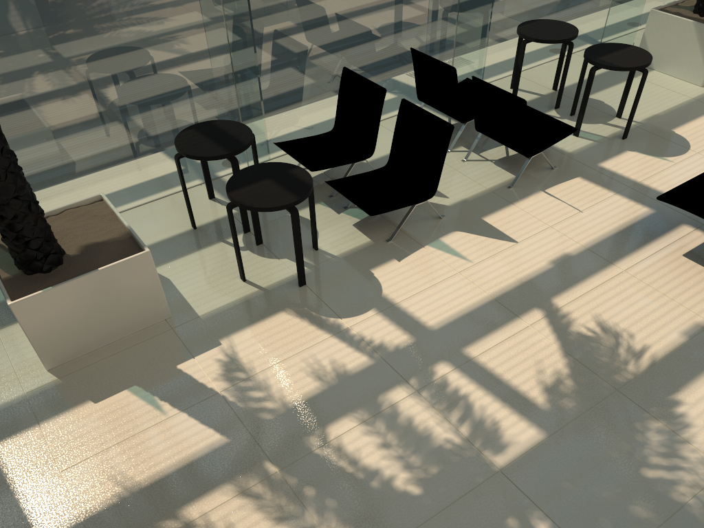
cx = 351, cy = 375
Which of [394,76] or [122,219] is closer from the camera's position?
[122,219]

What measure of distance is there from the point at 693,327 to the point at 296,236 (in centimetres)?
313

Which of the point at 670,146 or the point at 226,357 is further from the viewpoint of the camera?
the point at 670,146

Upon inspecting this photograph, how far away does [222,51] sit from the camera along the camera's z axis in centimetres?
549

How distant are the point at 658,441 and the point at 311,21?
16.2 ft

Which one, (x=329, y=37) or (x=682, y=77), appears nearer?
(x=329, y=37)

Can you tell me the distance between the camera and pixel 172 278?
5.15 m

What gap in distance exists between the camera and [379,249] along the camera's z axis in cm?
536

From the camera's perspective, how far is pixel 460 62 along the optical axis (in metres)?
7.06

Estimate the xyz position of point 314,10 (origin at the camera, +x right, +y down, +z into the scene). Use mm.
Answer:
(-361, -3515, 5775)

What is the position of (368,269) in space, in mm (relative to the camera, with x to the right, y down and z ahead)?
(145, -919, 5175)

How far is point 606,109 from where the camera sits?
7122 millimetres

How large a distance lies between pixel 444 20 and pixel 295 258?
142 inches

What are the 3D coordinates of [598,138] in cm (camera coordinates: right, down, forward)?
(273, -263, 665)

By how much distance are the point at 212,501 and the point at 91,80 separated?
375 centimetres

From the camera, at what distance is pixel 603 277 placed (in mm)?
5028

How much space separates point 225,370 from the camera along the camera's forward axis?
4402mm

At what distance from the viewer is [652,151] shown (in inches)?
253

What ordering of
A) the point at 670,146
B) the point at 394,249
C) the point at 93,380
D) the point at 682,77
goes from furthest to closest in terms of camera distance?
the point at 682,77, the point at 670,146, the point at 394,249, the point at 93,380

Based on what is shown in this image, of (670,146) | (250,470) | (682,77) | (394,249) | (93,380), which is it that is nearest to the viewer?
(250,470)

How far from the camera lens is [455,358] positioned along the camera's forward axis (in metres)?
4.44

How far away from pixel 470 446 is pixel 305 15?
4.50m

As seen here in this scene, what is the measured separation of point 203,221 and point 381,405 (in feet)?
9.27
